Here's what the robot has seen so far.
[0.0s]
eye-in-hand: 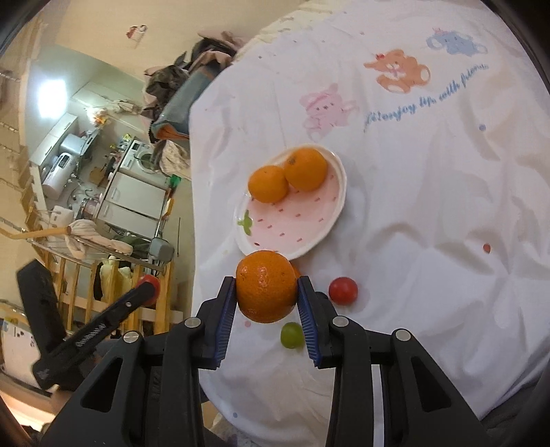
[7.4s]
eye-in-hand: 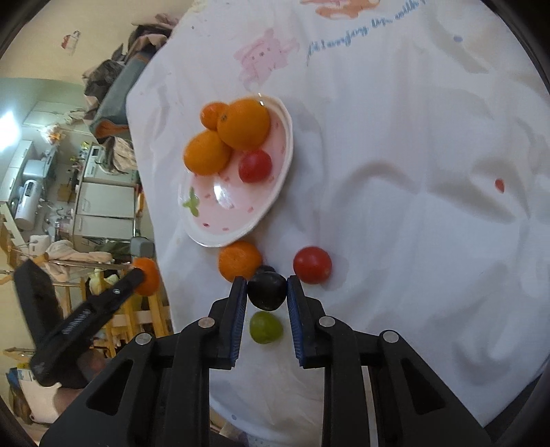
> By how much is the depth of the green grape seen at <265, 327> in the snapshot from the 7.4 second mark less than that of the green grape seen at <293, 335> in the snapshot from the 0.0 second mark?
39 millimeters
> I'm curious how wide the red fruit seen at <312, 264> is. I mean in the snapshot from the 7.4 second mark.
31 millimeters
